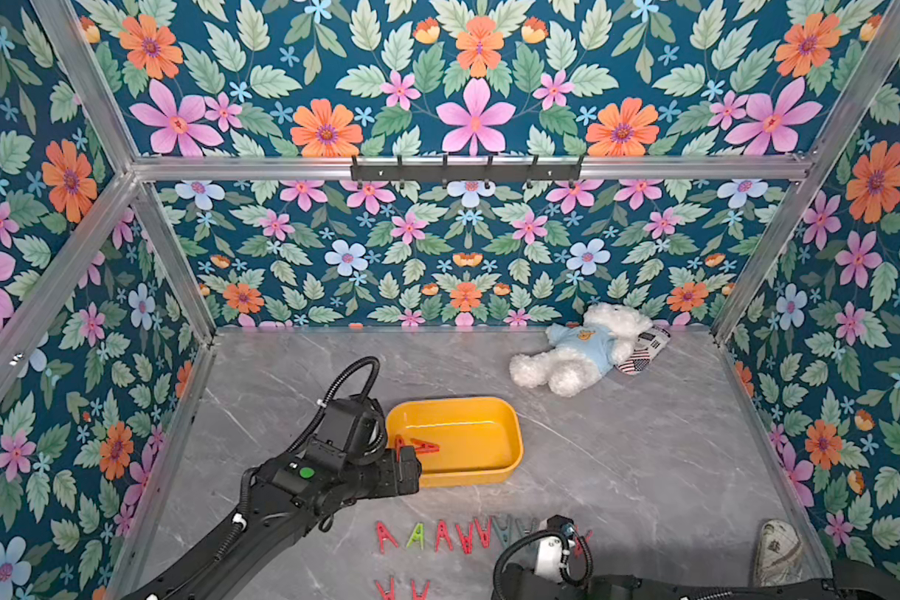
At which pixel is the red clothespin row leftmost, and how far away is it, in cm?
(383, 533), 91.9 cm
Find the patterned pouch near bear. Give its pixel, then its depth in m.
(649, 342), 1.159 m
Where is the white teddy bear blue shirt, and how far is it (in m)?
(579, 354), 1.080 m
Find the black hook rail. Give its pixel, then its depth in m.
(401, 171), 0.938 m
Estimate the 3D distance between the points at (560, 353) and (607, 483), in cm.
27.3
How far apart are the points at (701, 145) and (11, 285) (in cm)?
108.1
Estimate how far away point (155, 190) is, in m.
1.00
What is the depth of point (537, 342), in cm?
120.5
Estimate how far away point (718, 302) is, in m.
1.21
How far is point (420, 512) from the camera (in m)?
0.95
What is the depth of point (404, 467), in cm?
75.2
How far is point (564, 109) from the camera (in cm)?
88.5
